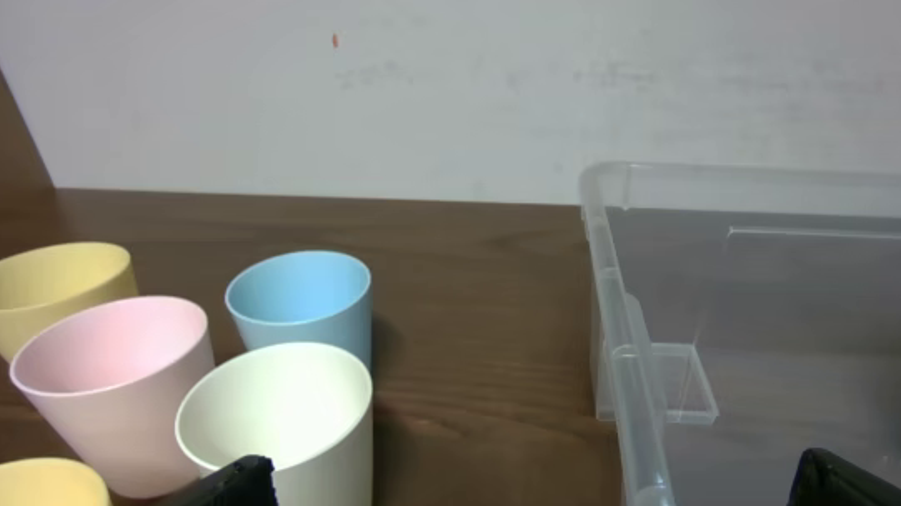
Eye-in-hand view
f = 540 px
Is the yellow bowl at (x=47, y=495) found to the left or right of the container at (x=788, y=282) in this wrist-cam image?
left
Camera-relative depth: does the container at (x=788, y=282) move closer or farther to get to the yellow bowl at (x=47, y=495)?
closer
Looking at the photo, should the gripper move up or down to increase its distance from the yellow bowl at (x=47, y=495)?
up
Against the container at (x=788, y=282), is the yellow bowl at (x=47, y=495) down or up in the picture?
down
